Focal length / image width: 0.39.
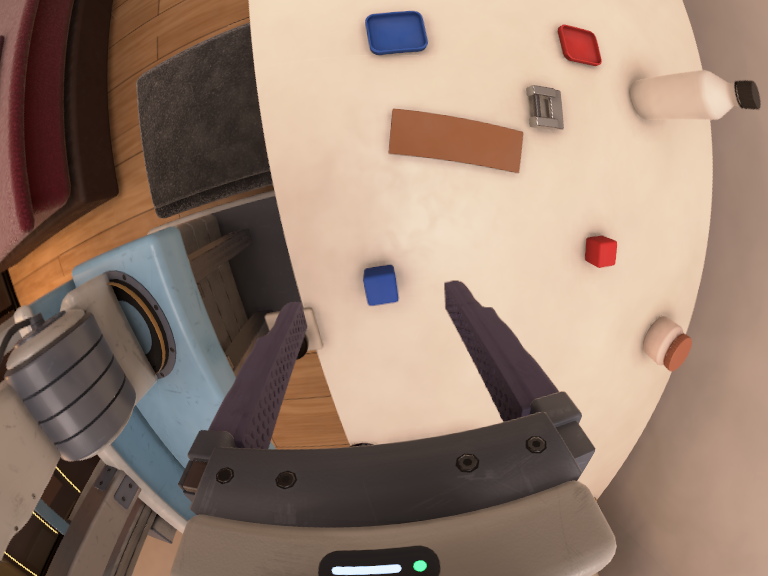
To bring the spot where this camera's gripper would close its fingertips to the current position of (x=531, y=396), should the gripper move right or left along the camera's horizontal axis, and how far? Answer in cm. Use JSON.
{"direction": "right", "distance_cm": 4.8}

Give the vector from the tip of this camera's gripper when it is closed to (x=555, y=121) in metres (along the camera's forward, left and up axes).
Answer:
(0.095, -0.202, 0.200)

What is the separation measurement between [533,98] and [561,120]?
44mm

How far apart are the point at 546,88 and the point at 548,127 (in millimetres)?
48

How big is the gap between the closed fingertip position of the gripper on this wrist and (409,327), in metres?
0.214

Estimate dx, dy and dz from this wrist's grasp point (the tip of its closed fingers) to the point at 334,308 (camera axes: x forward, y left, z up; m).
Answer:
(0.193, 0.055, -0.016)

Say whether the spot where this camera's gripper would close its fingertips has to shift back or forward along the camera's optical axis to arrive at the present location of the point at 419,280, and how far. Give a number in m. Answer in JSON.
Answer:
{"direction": "forward", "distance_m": 0.183}

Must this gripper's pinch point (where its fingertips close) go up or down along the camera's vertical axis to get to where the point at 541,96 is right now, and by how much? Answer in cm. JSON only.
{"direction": "up", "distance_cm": 22.8}

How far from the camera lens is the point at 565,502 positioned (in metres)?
0.036

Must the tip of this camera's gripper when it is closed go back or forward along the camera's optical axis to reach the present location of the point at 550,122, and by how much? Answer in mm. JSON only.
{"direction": "forward", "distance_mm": 96}

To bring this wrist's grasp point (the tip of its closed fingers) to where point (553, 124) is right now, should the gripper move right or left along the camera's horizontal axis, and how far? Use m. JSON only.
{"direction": "right", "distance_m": 0.199}

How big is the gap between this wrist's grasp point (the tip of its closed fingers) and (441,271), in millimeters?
196

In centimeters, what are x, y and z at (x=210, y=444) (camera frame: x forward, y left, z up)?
(6.7, 4.9, -4.5)

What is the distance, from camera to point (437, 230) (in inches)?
12.93

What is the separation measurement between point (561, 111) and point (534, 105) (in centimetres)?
3.8

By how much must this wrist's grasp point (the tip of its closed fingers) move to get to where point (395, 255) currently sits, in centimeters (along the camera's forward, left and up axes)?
(17.0, -1.9, 4.7)

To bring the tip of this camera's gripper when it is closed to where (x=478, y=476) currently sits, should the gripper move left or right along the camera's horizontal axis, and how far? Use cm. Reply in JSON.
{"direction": "right", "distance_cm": 2.4}

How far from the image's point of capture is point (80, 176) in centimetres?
72.0

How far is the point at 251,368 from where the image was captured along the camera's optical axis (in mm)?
105

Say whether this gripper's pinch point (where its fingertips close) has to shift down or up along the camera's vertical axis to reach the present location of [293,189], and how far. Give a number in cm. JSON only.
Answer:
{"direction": "up", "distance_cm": 11.8}
